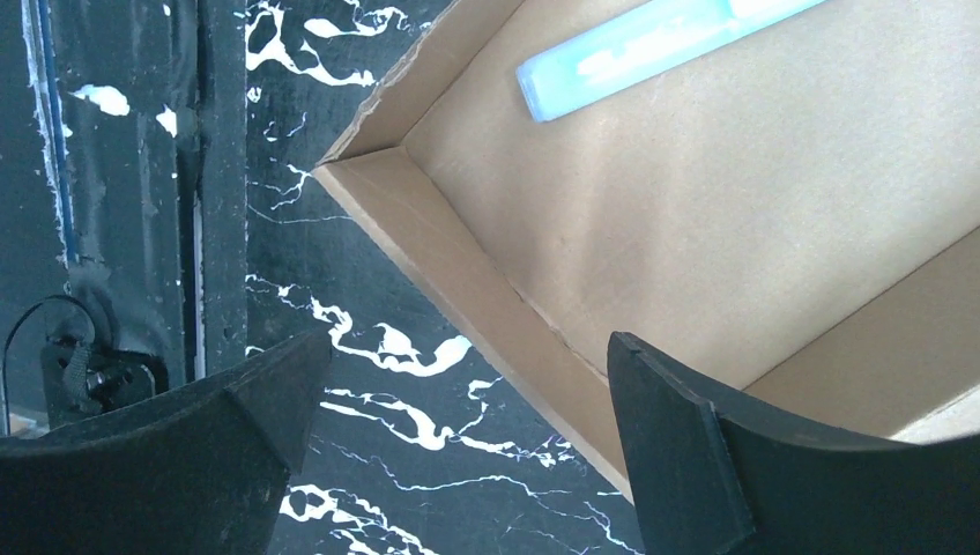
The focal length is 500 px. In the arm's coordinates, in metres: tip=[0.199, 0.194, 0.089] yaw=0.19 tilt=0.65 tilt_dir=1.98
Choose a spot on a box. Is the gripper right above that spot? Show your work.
Box: at (733, 216)
Spot straight below the gripper: (474, 324)
Error right in the picture ≈ 0.094 m
Error up in the picture ≈ 0.031 m
Picture right, in the arm's axes = (cos(yaw), sin(yaw)) = (cos(0.19), sin(0.19)) = (0.982, 0.189)
Picture up, in the arm's axes = (-sin(yaw), cos(yaw)) = (-0.189, 0.982)
Move = error right * picture right + error up * picture up = 0.094 * (0.982, 0.189) + 0.031 * (-0.189, 0.982) = (0.086, 0.048) m
Target = tip + move = (0.199, 0.194) + (0.086, 0.048) = (0.285, 0.242) m
Distance to move = sqrt(0.086^2 + 0.048^2) = 0.098 m
Lined up (within 0.02 m)? 0.098 >= 0.02, so no
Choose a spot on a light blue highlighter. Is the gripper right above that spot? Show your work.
Light blue highlighter: at (672, 29)
Spot straight below the gripper: (474, 324)
Error right in the picture ≈ 0.063 m
Error up in the picture ≈ 0.098 m
Picture right, in the arm's axes = (cos(yaw), sin(yaw)) = (cos(0.19), sin(0.19)) = (0.982, 0.189)
Picture up, in the arm's axes = (-sin(yaw), cos(yaw)) = (-0.189, 0.982)
Move = error right * picture right + error up * picture up = 0.063 * (0.982, 0.189) + 0.098 * (-0.189, 0.982) = (0.043, 0.108) m
Target = tip + move = (0.199, 0.194) + (0.043, 0.108) = (0.242, 0.302) m
Distance to move = sqrt(0.043^2 + 0.108^2) = 0.116 m
Lined up (within 0.02 m)? 0.116 >= 0.02, so no
